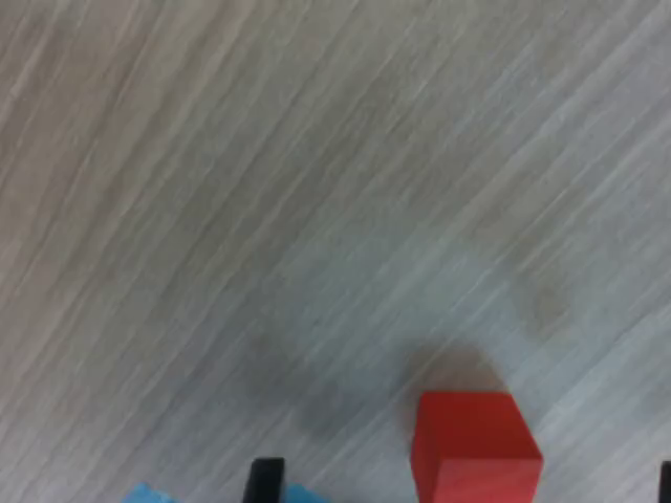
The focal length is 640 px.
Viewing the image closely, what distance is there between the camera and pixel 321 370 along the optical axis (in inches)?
6.69

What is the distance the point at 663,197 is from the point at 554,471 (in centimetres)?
8.7

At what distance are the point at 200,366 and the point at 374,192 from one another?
64 mm

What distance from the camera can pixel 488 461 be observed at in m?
0.15

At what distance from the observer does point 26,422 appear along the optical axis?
17.0 cm

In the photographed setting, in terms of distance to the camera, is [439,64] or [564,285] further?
[564,285]

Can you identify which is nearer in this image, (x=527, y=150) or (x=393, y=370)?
(x=527, y=150)

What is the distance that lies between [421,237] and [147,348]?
75mm

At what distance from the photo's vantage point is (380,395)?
17.5 centimetres

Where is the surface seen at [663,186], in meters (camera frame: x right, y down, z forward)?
(0.078, -0.016, 0.154)

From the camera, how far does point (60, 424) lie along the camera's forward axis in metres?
0.17

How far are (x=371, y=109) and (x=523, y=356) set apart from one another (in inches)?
3.14

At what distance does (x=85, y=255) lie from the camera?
151 mm

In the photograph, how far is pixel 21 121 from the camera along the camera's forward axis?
0.14 metres

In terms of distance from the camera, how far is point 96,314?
0.518 ft

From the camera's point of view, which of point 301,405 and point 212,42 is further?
point 301,405

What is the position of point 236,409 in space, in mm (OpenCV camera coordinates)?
(-26, 42, 173)

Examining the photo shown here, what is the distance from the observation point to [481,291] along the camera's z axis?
163 mm

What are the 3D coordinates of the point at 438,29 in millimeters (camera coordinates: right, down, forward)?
(22, -47, 134)
